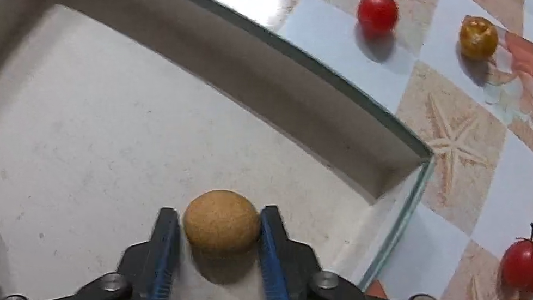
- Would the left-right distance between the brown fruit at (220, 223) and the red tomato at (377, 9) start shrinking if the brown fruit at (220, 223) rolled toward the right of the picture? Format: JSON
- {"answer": "yes"}
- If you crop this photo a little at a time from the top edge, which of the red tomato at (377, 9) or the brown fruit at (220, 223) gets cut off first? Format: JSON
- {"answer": "the red tomato"}
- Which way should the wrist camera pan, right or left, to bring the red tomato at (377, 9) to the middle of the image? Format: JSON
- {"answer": "right"}
